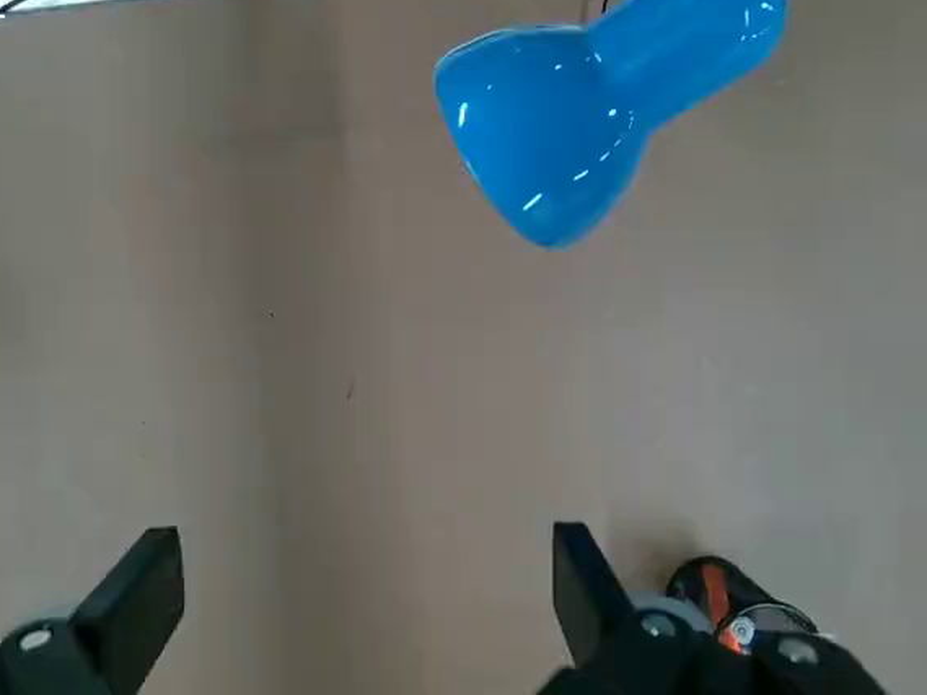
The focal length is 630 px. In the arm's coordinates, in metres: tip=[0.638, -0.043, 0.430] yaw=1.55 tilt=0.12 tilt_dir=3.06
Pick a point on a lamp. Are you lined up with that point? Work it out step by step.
Lamp: at (553, 108)
Going straight down, the gripper lands at: (397, 370)
Gap right in the image ≈ 0.070 m
Gap up in the image ≈ 0.137 m
Image right, in the arm's axes = (cos(yaw), sin(yaw)) = (cos(1.55), sin(1.55)) = (0.021, 1.000)
Image up, in the arm's axes = (-sin(yaw), cos(yaw)) = (-1.000, 0.021)
Move = gap right × image right + gap up × image up = 0.070 × (0.021, 1.000) + 0.137 × (-1.000, 0.021) = (-0.136, 0.073) m
New position = tip + move = (0.638, -0.043) + (-0.136, 0.073) = (0.502, 0.030) m
Distance to move = √((-0.136)² + 0.073²) = 0.154 m
Lined up (within 0.02 m)? 0.154 ≥ 0.02, so no
